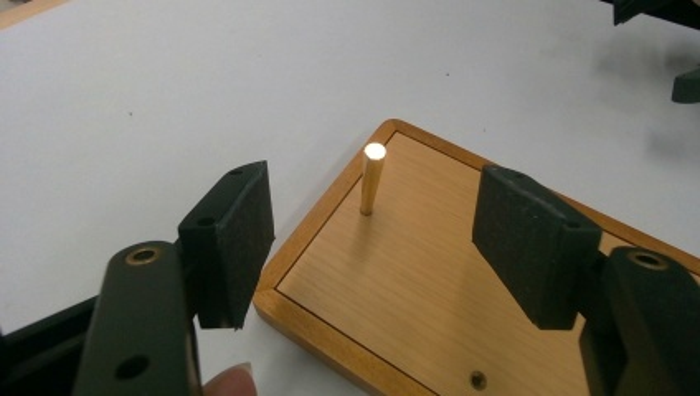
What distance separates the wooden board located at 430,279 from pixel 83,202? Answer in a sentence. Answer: The distance of the wooden board located at 430,279 from pixel 83,202 is about 6.6 inches.
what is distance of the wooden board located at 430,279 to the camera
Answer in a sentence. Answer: Measured from the camera, the wooden board located at 430,279 is 5.6 inches away.
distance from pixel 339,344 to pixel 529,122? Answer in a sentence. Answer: The distance of pixel 339,344 from pixel 529,122 is about 7.5 inches.
